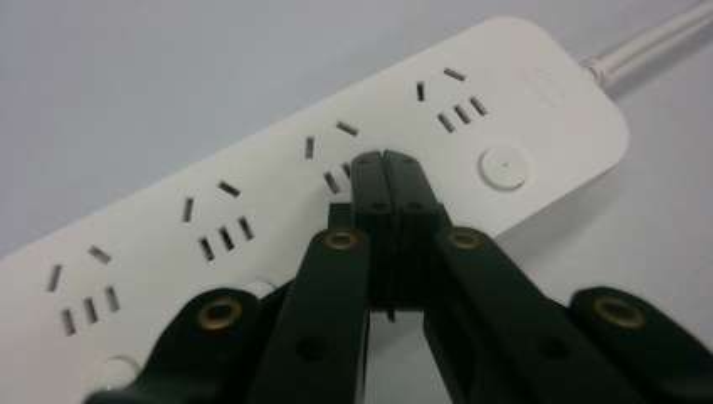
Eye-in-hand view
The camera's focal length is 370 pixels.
What would you say the width of the round button at x=503, y=164 is? [mm]
Answer:
15
